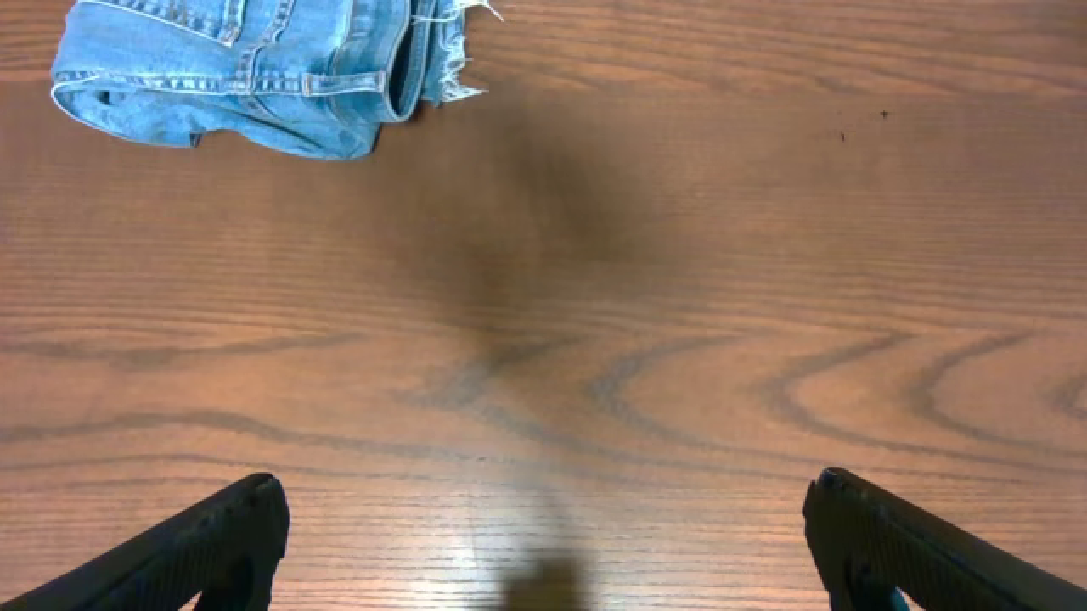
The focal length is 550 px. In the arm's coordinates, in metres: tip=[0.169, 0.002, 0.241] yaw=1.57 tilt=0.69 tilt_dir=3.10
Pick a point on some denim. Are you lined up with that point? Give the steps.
Denim: at (292, 73)
Where the gripper would land if lowered straight down: (531, 453)
Gap right in the picture ~ -0.147 m
Gap up in the picture ~ 0.219 m
Picture right, in the arm's axes = (cos(yaw), sin(yaw)) = (cos(1.57), sin(1.57)) = (0.001, 1.000)
Picture up, in the arm's axes = (-sin(yaw), cos(yaw)) = (-1.000, 0.001)
Move = gap right * picture right + gap up * picture up = -0.147 * (0.001, 1.000) + 0.219 * (-1.000, 0.001) = (-0.219, -0.147) m
Target = tip + move = (0.169, 0.002) + (-0.219, -0.147) = (-0.050, -0.145) m
Distance to move = sqrt((-0.219)**2 + (-0.147)**2) = 0.264 m
Lined up (within 0.02 m)? 0.264 >= 0.02, so no
